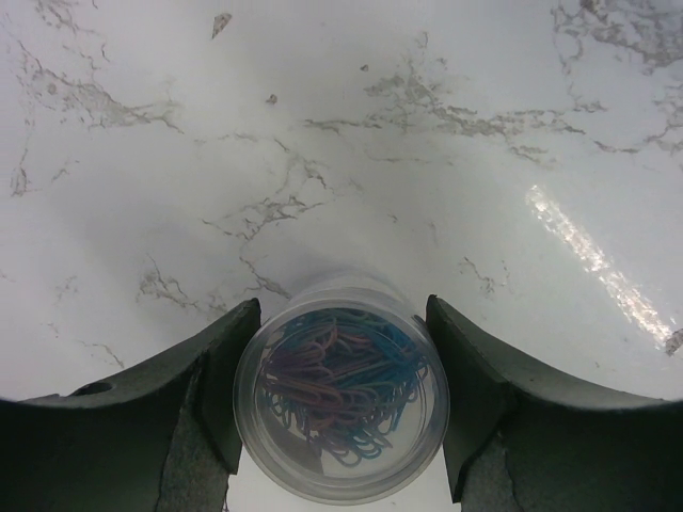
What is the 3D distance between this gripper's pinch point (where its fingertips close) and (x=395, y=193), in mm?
54

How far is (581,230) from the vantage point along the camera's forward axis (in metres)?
0.167

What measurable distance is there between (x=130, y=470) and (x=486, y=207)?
148mm

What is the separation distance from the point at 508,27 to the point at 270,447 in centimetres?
17.5

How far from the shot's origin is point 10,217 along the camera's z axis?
0.597 feet

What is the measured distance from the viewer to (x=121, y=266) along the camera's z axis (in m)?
0.180

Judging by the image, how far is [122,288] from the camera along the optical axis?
0.181 metres

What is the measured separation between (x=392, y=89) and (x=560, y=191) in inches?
3.13

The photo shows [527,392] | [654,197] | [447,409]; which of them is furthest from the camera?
[654,197]

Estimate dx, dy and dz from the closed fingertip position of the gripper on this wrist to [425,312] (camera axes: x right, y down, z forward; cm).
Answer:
(3.4, 0.4, 2.4)

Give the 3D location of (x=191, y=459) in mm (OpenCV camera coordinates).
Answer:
(-32, 41, 84)

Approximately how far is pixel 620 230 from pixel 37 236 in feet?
0.808

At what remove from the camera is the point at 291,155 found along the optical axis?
0.566 feet

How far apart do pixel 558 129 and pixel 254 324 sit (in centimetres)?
13.9

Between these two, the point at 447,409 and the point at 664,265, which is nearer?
the point at 447,409

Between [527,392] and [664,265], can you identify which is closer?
[527,392]

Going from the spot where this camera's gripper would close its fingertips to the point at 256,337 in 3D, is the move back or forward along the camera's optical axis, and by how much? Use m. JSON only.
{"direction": "back", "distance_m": 0.032}

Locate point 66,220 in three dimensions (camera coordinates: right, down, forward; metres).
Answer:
(-0.123, -0.016, 0.180)

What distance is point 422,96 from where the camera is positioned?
168 millimetres

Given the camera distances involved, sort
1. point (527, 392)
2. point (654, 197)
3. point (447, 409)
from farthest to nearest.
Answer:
1. point (654, 197)
2. point (447, 409)
3. point (527, 392)

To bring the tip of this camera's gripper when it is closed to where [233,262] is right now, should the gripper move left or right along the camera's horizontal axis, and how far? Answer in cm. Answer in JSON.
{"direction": "left", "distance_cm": 4.7}

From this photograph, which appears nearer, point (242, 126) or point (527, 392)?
point (527, 392)

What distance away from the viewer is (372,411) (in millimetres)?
115

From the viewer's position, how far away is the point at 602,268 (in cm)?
16.8

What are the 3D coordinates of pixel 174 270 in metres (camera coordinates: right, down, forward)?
(-0.074, 0.006, 0.179)

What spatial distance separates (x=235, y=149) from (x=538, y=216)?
0.127 meters

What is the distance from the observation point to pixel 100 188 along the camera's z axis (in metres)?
0.178
